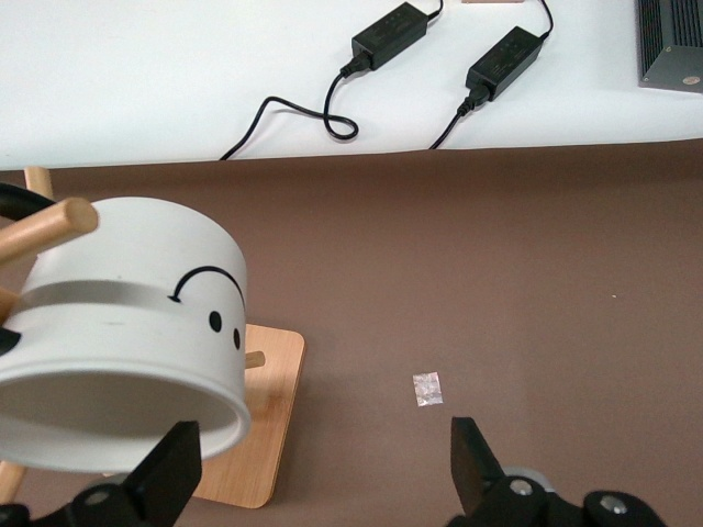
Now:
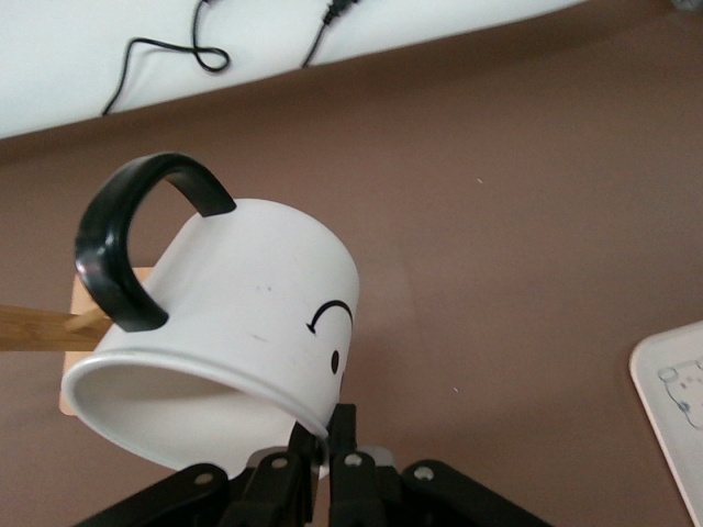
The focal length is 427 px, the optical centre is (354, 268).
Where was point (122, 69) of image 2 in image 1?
[251, 122]
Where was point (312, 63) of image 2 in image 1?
[440, 147]
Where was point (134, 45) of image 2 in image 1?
[268, 103]
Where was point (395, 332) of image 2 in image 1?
[506, 456]
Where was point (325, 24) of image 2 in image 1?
[460, 114]
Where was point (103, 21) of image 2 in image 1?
[242, 78]
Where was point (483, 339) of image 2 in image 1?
[616, 490]
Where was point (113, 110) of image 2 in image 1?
[231, 157]
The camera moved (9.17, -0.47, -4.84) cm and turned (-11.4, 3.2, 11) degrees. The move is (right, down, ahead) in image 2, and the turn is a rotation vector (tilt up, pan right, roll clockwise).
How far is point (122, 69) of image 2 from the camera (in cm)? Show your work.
Same point in image 1: (251, 122)
Lens distortion: small
Without the rotation = (251, 122) rotated by (11.4, -3.2, -11) degrees = (177, 44)
Disparity in x = 177 − 122 = 55 px
Pixels from centre = 177 − 354 = -177 px
Depth = (focal length × move right − pixels from centre × move ahead) / disparity = (427 × 9.17 − (-177) × (-4.84)) / 55 = (3915.59 − 856.68) / 55 = 3058.91 / 55 = 55.6 cm
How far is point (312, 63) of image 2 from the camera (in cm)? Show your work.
Same point in image 1: (440, 147)
Lens distortion: small
Without the rotation = (440, 147) rotated by (11.4, -3.2, -11) degrees = (387, 37)
Disparity in x = 387 − 312 = 75 px
Pixels from centre = 387 − 354 = 33 px
Depth = (focal length × move right − pixels from centre × move ahead) / disparity = (427 × 9.17 − 33 × (-4.84)) / 75 = (3915.59 − (-159.72)) / 75 = 4075.31 / 75 = 54.3 cm
